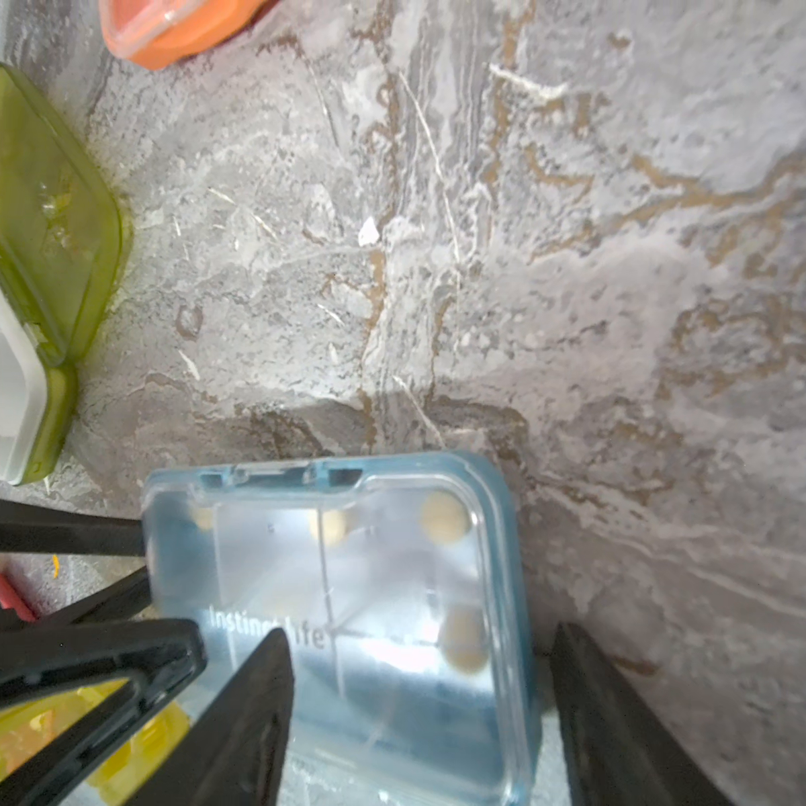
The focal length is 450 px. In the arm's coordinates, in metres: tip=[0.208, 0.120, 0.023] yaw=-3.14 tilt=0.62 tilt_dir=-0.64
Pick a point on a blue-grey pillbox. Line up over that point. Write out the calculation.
Blue-grey pillbox: pixel (339, 600)
Going straight down, the gripper lands at: (431, 654)
Error right in the image ≈ -0.020 m
Error up in the image ≈ 0.007 m
Image right, in the arm's axes = (cos(yaw), sin(yaw)) = (cos(-3.14), sin(-3.14)) = (-1.000, -0.002)
Image up, in the arm's axes = (-sin(yaw), cos(yaw)) = (0.002, -1.000)
Move = error right × image right + error up × image up = -0.020 × (-1.000, -0.002) + 0.007 × (0.002, -1.000) = (0.020, -0.007) m
Target = tip + move = (0.208, 0.120) + (0.020, -0.007) = (0.228, 0.113) m
Distance to move = √(0.020² + (-0.007)²) = 0.021 m
Lined up before the move (within 0.02 m)? 0.021 ≥ 0.02, so no
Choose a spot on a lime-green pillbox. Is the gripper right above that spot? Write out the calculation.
Lime-green pillbox: pixel (40, 230)
Going straight down, the gripper lands at: (431, 654)
Error right in the image ≈ -0.187 m
Error up in the image ≈ 0.101 m
Image right, in the arm's axes = (cos(yaw), sin(yaw)) = (cos(-3.14), sin(-3.14)) = (-1.000, -0.002)
Image up, in the arm's axes = (-sin(yaw), cos(yaw)) = (0.002, -1.000)
Move = error right × image right + error up × image up = -0.187 × (-1.000, -0.002) + 0.101 × (0.002, -1.000) = (0.187, -0.101) m
Target = tip + move = (0.208, 0.120) + (0.187, -0.101) = (0.395, 0.019) m
Distance to move = √(0.187² + (-0.101)²) = 0.213 m
Lined up (within 0.02 m)? 0.213 ≥ 0.02, so no
